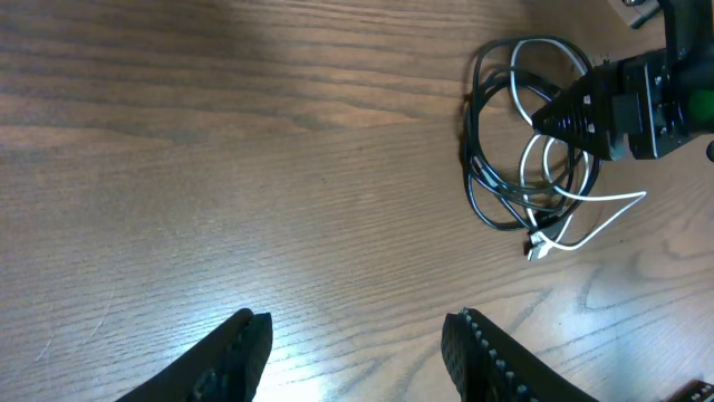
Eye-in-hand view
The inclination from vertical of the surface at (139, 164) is 90 degrees.
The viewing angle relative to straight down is 25 degrees.
